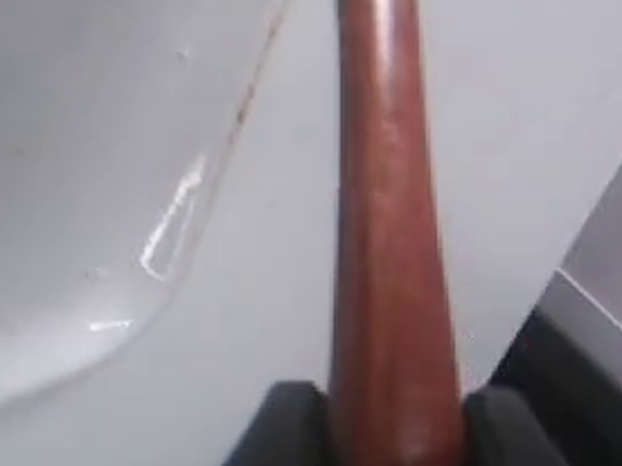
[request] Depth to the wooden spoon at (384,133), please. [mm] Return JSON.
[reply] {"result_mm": 106}
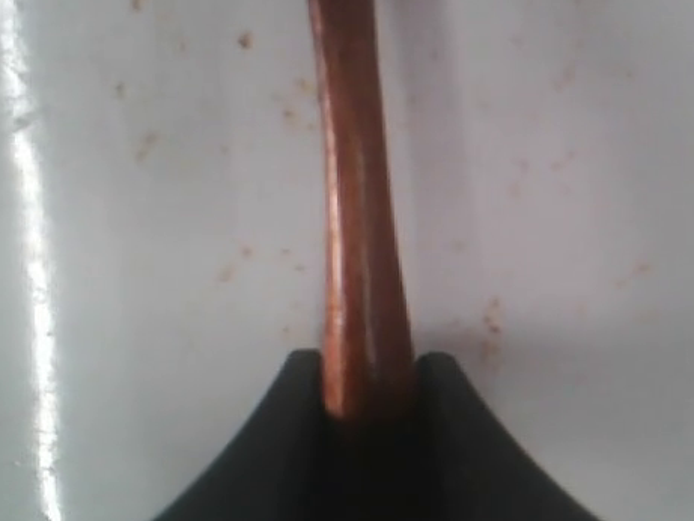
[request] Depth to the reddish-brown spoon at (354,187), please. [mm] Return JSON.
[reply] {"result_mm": 103}
